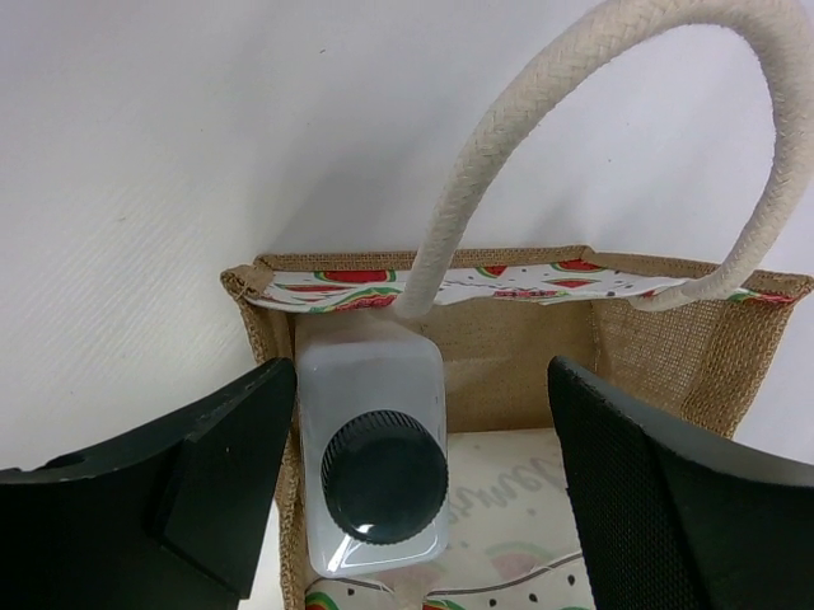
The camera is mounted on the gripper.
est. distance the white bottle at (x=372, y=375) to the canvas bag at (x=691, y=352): 6.2 in
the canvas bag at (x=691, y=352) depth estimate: 8.8 in
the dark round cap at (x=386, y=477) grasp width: 1.4 in
